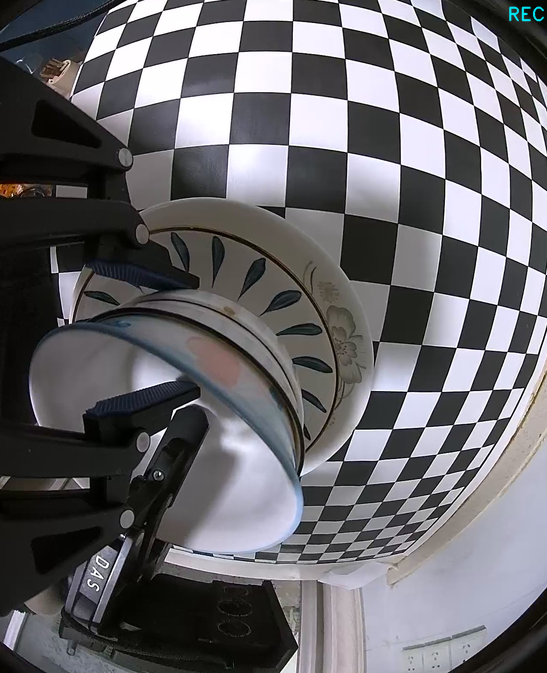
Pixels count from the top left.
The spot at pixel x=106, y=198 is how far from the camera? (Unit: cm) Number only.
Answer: 6.2
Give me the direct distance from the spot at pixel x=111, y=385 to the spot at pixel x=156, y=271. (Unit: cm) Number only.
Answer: 8.6
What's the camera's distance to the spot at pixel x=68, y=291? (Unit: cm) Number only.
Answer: 17.4
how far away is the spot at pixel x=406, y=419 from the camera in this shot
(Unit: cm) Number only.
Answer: 21.0
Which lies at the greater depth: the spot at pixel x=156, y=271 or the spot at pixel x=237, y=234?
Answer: spot at pixel x=237, y=234
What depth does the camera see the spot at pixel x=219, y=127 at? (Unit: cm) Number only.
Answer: 12.9
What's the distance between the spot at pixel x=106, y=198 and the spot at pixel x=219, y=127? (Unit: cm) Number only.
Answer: 11.5
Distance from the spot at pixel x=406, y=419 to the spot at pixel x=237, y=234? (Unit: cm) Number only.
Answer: 20.6
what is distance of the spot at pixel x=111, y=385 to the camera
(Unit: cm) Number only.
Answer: 13.2
